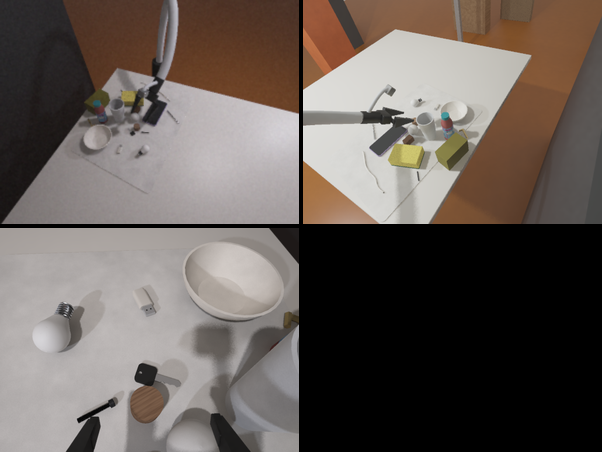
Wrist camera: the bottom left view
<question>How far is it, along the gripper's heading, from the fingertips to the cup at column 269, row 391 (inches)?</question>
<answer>0.2 in.</answer>
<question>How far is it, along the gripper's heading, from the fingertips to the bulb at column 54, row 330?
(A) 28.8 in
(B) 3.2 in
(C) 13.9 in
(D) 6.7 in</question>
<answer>B</answer>
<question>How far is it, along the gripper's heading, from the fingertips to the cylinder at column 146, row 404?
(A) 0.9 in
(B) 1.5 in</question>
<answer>B</answer>
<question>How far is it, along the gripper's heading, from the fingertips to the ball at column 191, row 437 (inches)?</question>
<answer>0.4 in.</answer>
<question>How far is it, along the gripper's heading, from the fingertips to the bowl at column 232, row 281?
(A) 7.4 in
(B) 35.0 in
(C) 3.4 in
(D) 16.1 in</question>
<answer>A</answer>
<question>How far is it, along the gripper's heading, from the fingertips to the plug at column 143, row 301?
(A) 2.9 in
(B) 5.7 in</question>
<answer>B</answer>
